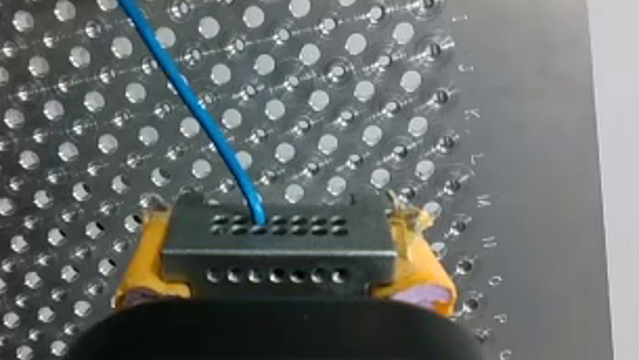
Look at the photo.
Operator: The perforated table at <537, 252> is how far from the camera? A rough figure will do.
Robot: About 0.32 metres.
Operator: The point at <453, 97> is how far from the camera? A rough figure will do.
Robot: About 0.30 metres.
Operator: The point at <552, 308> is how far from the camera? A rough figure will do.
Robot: About 0.33 metres.
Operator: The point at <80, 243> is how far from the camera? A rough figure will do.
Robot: About 0.31 metres.
